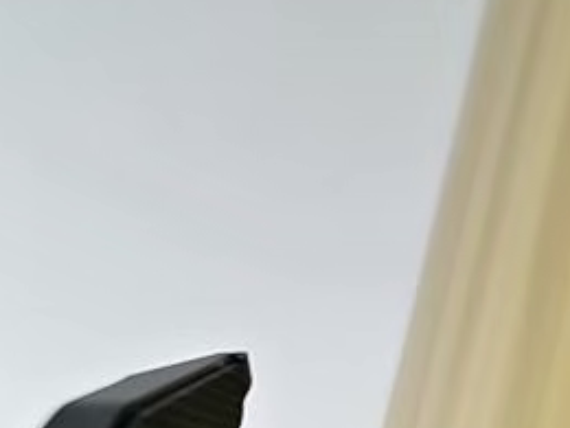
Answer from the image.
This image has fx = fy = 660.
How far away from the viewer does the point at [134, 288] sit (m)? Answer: 0.544 m
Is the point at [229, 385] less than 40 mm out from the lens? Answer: no
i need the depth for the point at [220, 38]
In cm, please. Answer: 56.4 cm
